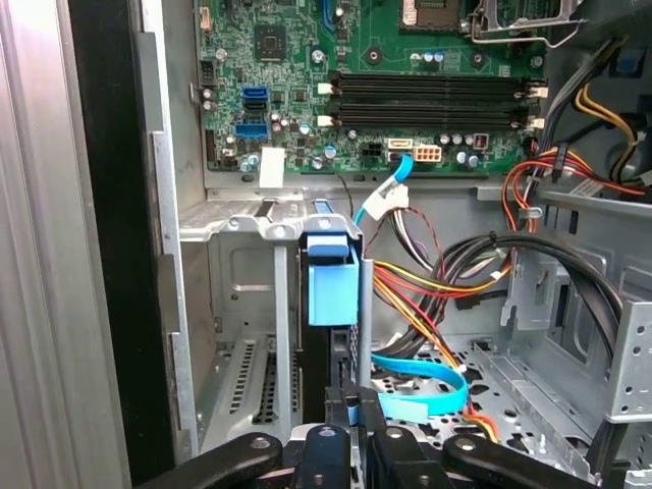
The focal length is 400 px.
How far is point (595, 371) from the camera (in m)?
0.24
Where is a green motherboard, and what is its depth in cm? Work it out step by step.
Position in the image: (347, 84)
Edges: (202, 87), (527, 87)
Size in pixels = 527 - 202 = 325 px
Actual size ~ 22.6 cm
Distance = focal length * actual size / size in pixels = 400 * 22.6 / 325 = 27.8 cm
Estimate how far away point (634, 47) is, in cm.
29.7
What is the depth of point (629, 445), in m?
0.21
